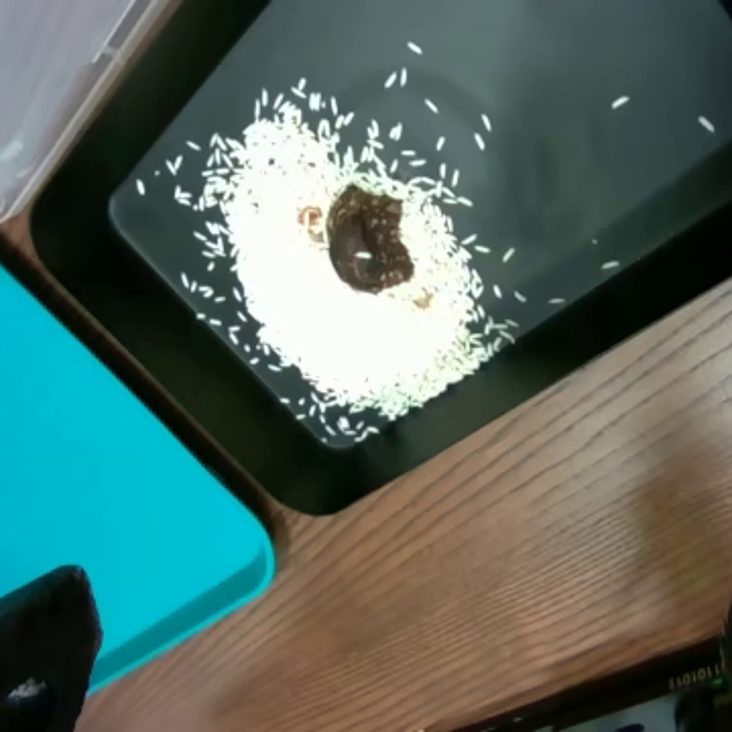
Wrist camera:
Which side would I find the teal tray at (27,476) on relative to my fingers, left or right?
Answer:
Left.
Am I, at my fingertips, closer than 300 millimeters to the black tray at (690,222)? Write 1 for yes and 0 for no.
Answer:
1
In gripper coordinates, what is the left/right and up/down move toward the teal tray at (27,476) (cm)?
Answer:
Left by 24.0 centimeters, down by 16.4 centimeters.
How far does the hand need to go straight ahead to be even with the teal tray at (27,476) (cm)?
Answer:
27.1 centimeters.
